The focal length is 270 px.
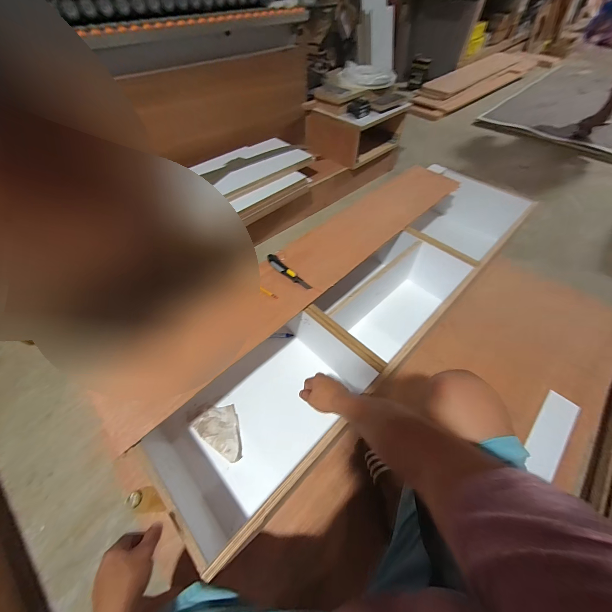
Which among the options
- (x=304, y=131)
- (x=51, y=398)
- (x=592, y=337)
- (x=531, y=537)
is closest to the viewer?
(x=531, y=537)

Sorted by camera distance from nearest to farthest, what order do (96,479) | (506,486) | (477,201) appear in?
(506,486) < (96,479) < (477,201)

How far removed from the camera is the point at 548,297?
1096 mm

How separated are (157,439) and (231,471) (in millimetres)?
228

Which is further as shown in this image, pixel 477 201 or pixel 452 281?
pixel 477 201

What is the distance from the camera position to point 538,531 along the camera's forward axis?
0.172 meters

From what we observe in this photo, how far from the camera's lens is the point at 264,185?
1237 millimetres

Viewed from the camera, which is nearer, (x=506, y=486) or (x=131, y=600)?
(x=506, y=486)

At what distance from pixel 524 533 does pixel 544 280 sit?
1.294m

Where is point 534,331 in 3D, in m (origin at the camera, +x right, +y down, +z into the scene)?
(0.900, 0.100, 1.053)

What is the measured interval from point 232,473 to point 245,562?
19.3 cm

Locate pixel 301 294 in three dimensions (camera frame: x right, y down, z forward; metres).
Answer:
(-0.013, -0.037, 0.843)

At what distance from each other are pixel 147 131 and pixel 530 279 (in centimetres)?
166.6

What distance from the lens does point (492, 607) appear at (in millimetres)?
173

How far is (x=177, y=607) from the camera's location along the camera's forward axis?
1.381ft

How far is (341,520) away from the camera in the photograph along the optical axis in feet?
2.271

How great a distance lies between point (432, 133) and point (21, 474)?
2916mm

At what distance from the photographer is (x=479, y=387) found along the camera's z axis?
0.390 meters

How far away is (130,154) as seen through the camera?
1016mm

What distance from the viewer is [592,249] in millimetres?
1271

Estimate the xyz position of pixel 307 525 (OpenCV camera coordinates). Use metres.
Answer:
(0.005, 0.559, 0.680)

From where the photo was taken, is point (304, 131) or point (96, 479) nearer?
point (96, 479)

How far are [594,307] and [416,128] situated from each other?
175.6 centimetres
